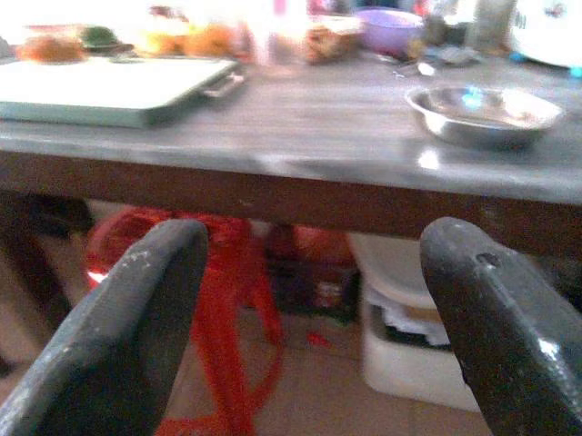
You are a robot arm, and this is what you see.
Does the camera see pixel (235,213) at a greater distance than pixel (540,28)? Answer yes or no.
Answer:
No.
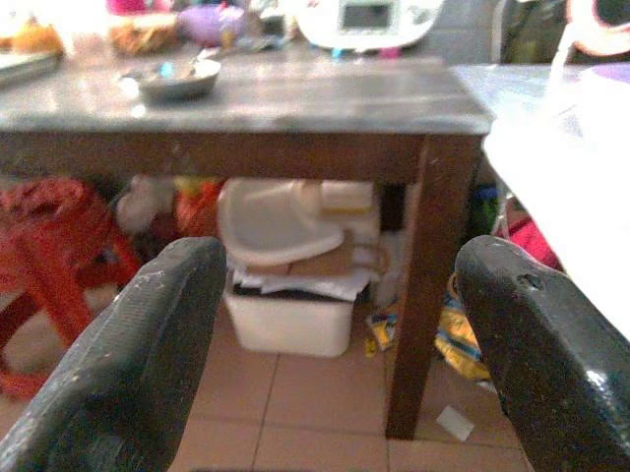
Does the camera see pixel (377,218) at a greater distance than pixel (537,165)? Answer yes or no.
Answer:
Yes.
